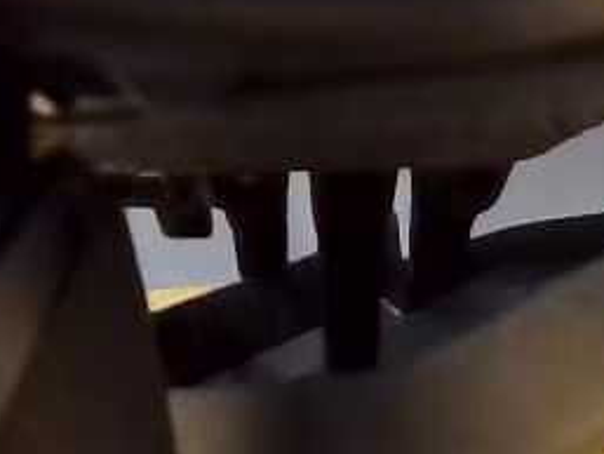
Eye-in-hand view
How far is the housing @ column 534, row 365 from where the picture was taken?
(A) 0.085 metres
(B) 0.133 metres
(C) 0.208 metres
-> B
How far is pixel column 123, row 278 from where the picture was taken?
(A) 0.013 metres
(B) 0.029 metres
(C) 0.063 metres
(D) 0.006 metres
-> C
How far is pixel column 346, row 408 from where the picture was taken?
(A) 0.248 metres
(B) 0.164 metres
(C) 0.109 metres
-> C
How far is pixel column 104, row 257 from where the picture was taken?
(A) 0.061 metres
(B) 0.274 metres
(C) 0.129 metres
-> A
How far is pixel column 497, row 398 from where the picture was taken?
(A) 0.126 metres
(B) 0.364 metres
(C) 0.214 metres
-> A
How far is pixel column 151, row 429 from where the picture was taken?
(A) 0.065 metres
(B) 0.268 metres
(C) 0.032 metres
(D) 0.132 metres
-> A
